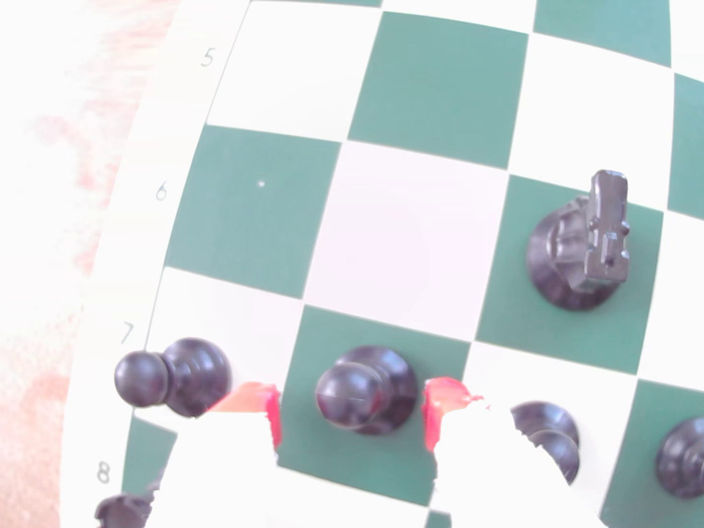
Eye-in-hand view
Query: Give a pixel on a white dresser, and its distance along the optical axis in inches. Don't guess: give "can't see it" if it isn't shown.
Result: can't see it
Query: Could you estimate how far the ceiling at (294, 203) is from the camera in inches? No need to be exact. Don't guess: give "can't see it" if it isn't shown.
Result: can't see it
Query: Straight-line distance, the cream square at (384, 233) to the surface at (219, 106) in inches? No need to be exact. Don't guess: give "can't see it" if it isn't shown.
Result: 2
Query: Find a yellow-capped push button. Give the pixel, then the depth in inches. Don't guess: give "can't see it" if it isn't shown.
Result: can't see it
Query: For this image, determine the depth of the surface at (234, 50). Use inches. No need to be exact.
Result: 6
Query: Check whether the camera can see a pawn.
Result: Yes
